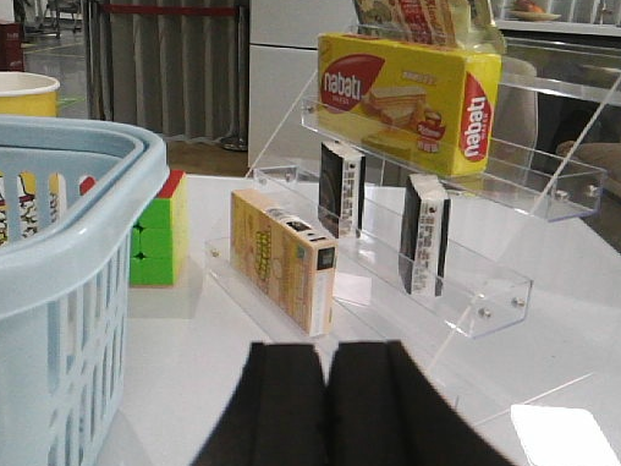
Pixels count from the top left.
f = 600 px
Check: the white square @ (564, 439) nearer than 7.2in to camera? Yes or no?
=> No.
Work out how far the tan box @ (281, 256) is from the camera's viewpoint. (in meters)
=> 0.52m.
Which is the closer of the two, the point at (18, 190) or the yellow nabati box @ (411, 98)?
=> The point at (18, 190).
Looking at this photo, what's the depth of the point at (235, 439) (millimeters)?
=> 84mm.
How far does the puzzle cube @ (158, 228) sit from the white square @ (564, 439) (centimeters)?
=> 37cm.
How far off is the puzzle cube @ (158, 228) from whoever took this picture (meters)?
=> 0.55m.
